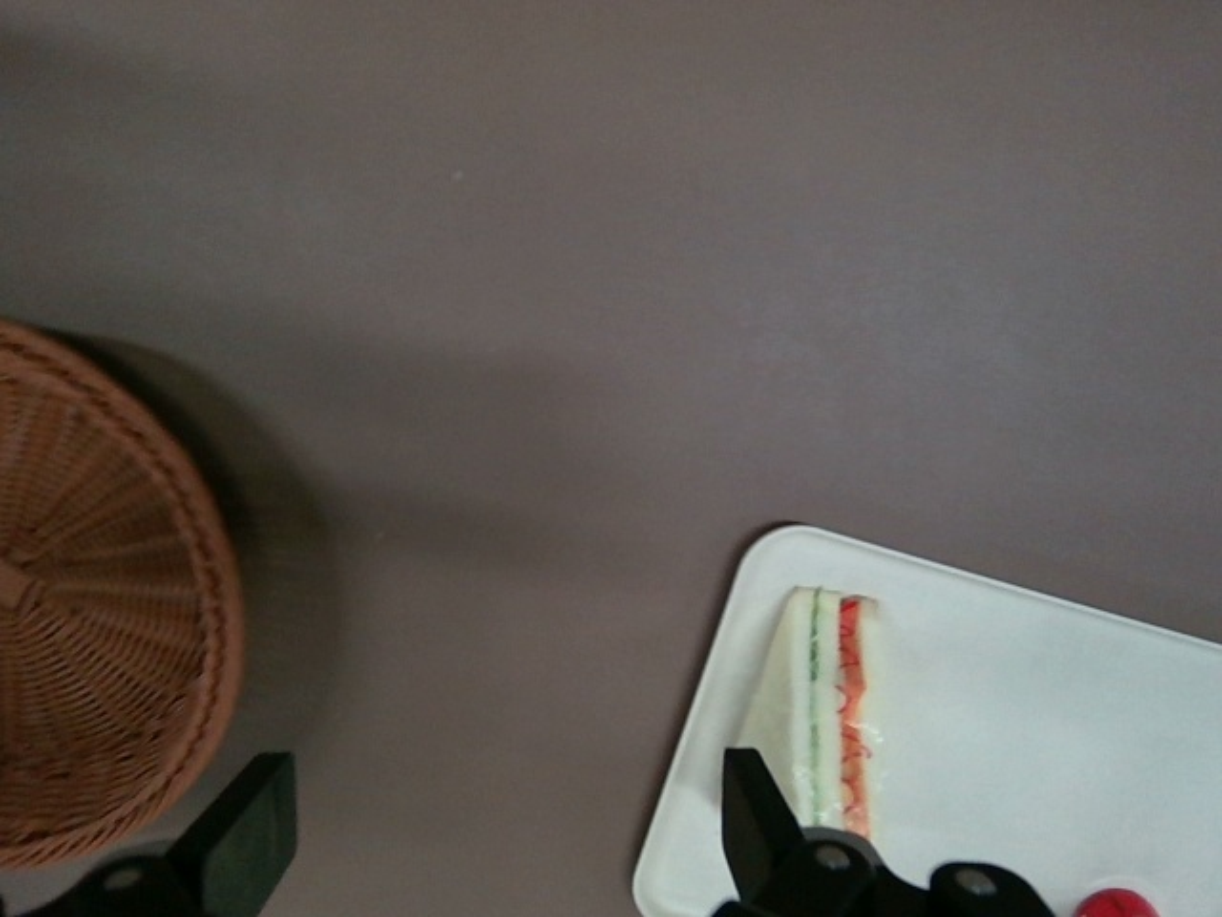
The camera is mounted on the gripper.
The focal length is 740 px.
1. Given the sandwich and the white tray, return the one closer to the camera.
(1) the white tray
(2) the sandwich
2
